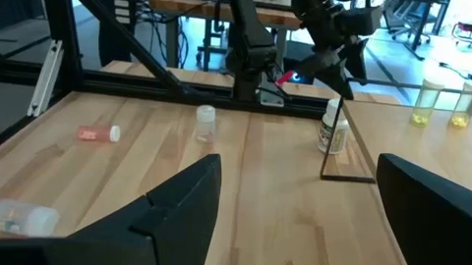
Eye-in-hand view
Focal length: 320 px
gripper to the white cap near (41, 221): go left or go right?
left
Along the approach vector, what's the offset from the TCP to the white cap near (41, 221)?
19.5 cm
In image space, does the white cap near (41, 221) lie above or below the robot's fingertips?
below
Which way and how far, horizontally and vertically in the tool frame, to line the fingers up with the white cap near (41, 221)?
left by 27.6 cm and down by 18.1 cm
